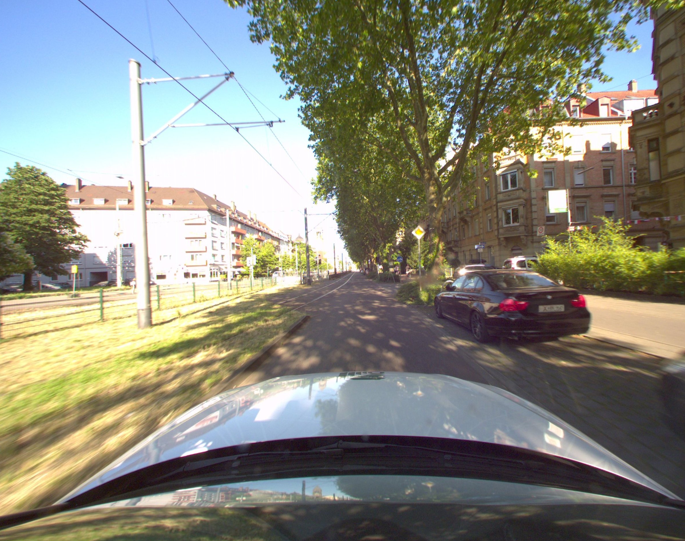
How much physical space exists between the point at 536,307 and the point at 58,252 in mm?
54095

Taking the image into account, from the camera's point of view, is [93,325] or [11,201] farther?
[11,201]

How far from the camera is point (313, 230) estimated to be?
27906 millimetres

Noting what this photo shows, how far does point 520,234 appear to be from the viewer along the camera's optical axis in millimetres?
26365

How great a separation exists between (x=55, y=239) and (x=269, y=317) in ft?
148

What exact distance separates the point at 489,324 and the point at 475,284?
136 centimetres

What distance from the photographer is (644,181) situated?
43.9ft

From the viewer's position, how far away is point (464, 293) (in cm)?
612

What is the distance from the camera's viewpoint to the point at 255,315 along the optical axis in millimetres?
10207

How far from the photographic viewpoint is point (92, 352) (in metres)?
6.04

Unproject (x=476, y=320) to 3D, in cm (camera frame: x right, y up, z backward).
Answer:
(271, -100, -550)

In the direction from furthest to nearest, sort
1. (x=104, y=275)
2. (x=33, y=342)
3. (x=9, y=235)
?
(x=104, y=275), (x=9, y=235), (x=33, y=342)

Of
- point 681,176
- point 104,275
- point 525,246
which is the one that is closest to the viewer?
point 681,176

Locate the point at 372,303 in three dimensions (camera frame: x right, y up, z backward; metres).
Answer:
(1.42, -1.49, -12.83)

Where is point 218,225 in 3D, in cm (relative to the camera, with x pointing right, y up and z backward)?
(-2793, 1010, -6495)

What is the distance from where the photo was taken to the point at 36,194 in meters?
38.1

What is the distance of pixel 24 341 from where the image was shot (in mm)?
7303

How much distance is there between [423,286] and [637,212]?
11279 millimetres

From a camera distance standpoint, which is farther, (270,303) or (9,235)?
(9,235)

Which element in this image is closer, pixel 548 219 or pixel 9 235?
pixel 548 219

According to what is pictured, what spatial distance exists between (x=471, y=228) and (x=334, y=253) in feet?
95.2

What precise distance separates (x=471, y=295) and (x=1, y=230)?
179 feet

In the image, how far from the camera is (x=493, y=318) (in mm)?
4797
